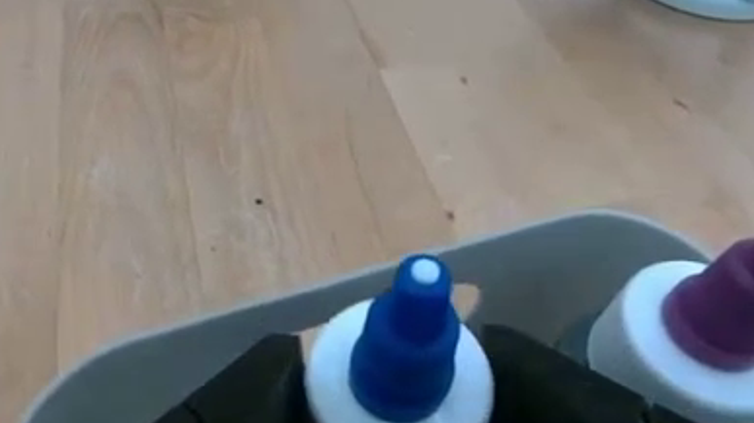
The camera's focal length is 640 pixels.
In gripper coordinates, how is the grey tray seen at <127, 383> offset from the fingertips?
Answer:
left by 5 cm, then down by 1 cm, then back by 0 cm
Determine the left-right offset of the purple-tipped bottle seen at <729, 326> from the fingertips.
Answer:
right by 4 cm
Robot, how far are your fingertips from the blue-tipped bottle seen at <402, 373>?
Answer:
approximately 3 cm
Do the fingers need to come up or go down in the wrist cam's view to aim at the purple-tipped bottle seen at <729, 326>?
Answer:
up
